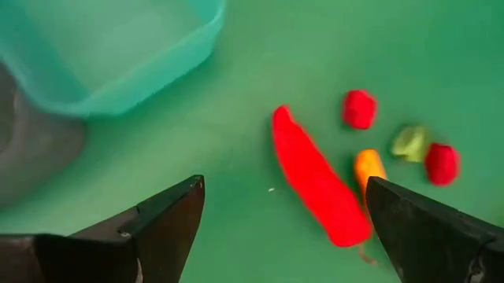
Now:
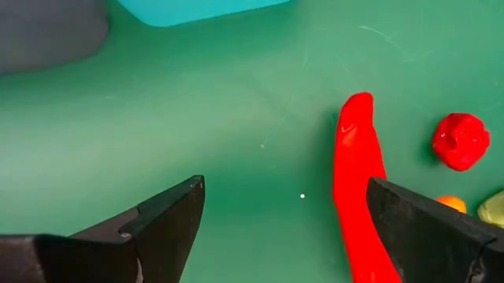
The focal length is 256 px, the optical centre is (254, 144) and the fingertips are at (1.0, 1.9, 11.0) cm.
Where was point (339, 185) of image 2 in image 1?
[289, 174]
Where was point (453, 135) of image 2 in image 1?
[353, 107]
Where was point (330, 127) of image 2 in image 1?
[268, 135]
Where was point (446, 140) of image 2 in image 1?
[349, 112]
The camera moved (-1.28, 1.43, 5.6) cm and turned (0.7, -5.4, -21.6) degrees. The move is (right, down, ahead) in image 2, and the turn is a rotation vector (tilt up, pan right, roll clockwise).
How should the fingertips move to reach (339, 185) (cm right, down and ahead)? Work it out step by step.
Same point in image 1: (289, 174)
Lens distortion: small
With the camera's turn undone = (289, 174) rotated by (-0.7, 5.4, 21.6) degrees = (299, 193)
Parallax in x = 299 - 339 = -40 px
Pixels from centre = 299 - 254 = 45 px
Depth = (focal length * move right - pixels from centre * move ahead) / parallax = (256 * (-1.28) - 45 * 5.6) / (-40) = (-327.68 - 252) / (-40) = -579.68 / (-40) = 14.5 cm
Right of the camera = (x - centre x) * depth / focal length = (339 - 254) * 14.5 / 256 = 4.8 cm
Down from the camera = (y - centre y) * depth / focal length = (185 - 144) * 14.5 / 256 = 2.3 cm
From the fingertips = (right, down, depth) - fingertips = (4.8, 2.3, 14.5) - (1.0, 1.9, 11.0) = (3.8, 0.4, 3.5) cm
Between the fingers? no
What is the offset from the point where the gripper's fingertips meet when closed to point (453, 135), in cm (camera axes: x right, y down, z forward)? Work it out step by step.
Same point in image 1: (353, 107)
Lens distortion: small
With the camera's turn undone = (353, 107) rotated by (-0.7, 5.4, 21.6) degrees = (388, 154)
Parallax in x = 388 - 453 = -65 px
Pixels from centre = 388 - 254 = 134 px
Depth = (focal length * move right - pixels from centre * move ahead) / parallax = (256 * (-1.28) - 134 * 5.6) / (-65) = (-327.68 - 750.4) / (-65) = -1078.08 / (-65) = 16.6 cm
Right of the camera: about 13.1 cm
Down from the camera: about -0.6 cm
From the fingertips = (right, down, depth) - fingertips = (13.1, -0.6, 16.6) - (1.0, 1.9, 11.0) = (12.1, -2.5, 5.6) cm
Between the fingers? no
